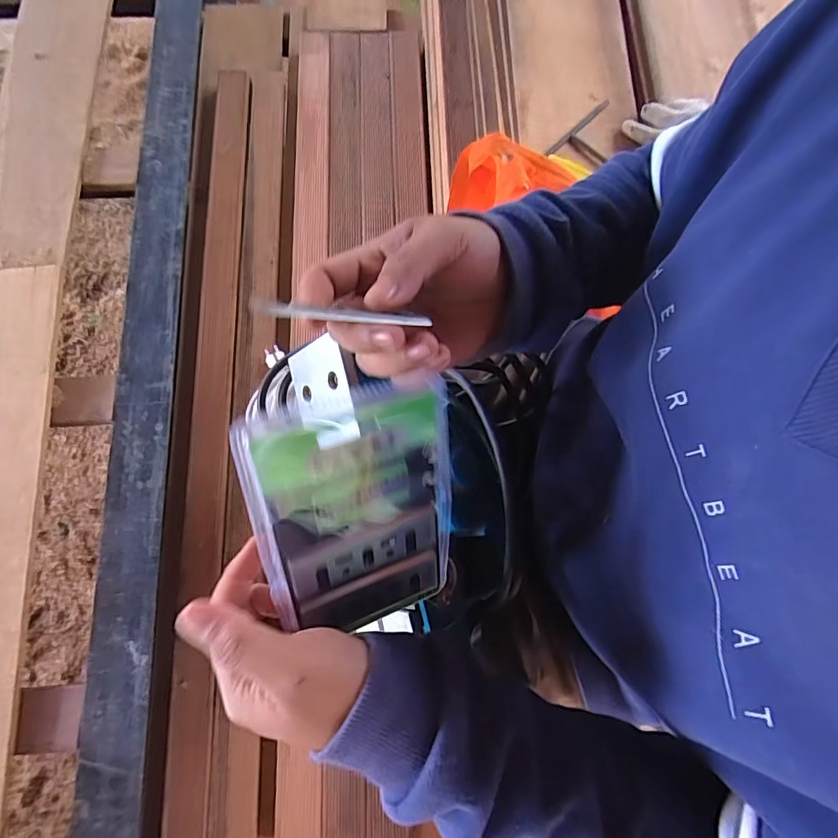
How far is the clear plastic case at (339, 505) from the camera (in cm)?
26.0
